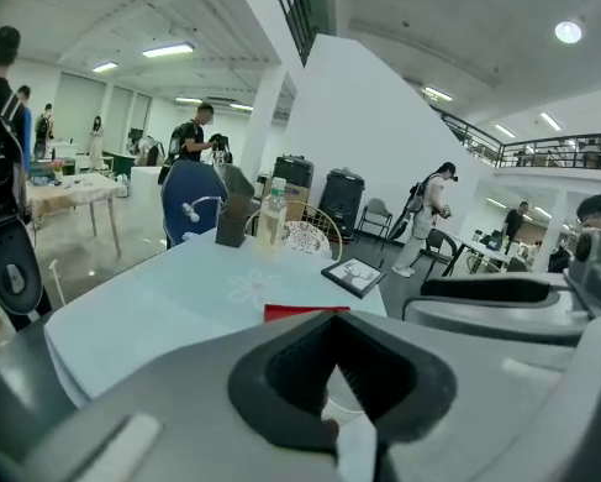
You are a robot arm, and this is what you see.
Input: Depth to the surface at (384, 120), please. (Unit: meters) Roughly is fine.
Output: about 2.57m
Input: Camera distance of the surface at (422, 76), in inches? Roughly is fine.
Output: about 149in
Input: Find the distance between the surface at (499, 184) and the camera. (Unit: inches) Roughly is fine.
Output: about 129in
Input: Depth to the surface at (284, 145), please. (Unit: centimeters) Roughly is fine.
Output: about 301cm
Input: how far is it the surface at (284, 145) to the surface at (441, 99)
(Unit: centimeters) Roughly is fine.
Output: about 612cm
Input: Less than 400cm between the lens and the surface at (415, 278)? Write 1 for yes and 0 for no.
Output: 1
